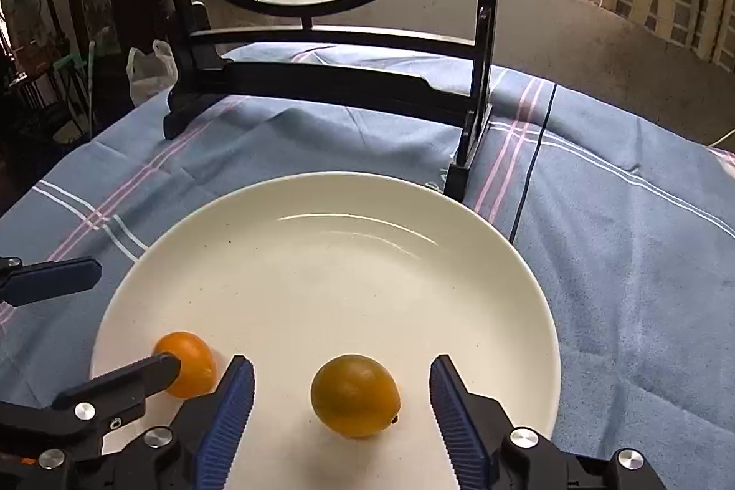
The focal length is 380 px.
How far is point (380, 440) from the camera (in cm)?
17.5
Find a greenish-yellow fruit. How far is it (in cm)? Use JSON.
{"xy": [355, 396], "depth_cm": 15.8}
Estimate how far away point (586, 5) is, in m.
0.602
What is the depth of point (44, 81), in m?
2.146
